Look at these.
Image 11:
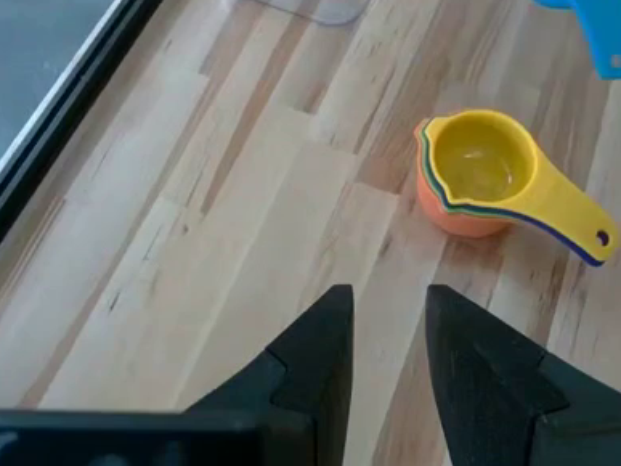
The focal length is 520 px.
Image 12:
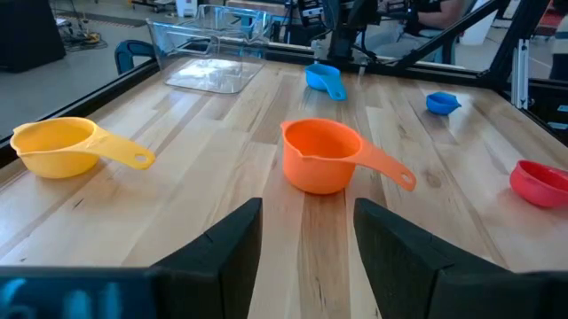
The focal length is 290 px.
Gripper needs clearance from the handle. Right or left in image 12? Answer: Left.
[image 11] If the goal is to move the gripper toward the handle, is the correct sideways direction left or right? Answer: Right.
